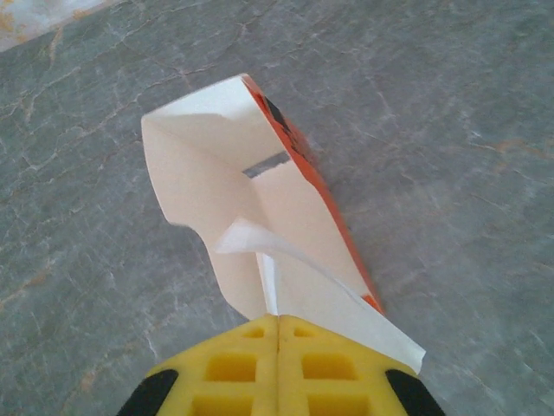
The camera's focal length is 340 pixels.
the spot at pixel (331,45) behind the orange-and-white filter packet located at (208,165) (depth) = 8.7 cm
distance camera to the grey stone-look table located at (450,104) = 25.1 cm
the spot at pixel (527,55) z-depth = 24.7 cm
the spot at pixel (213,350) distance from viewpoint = 7.1 cm
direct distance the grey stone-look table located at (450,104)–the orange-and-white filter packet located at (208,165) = 18.5 cm
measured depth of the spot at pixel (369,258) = 24.1 cm
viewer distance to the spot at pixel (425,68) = 26.0 cm
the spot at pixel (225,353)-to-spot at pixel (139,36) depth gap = 25.4 cm
